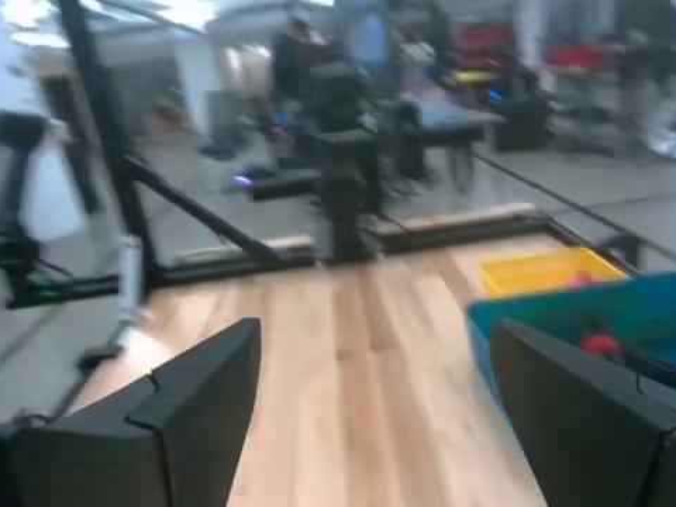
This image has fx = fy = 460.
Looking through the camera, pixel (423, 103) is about 53.5 in away.
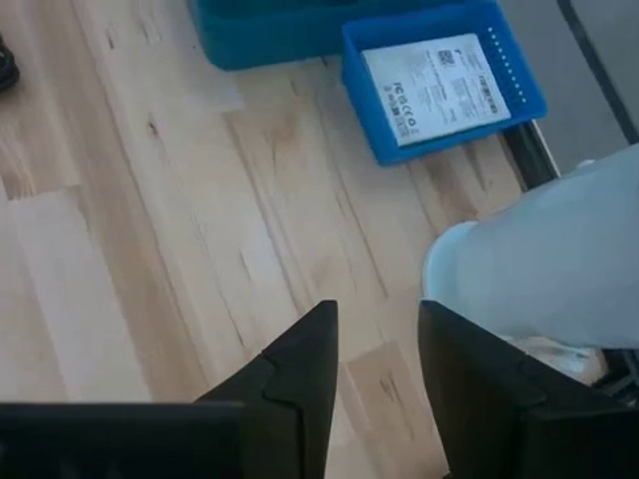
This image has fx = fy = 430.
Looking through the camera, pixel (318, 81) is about 14.7 in away.
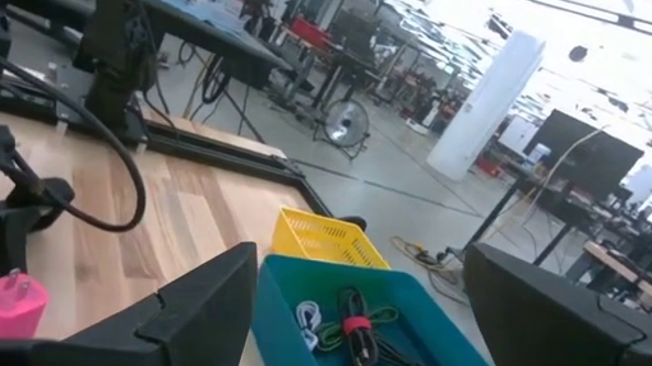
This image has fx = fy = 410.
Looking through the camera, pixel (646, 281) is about 98.1 in away.
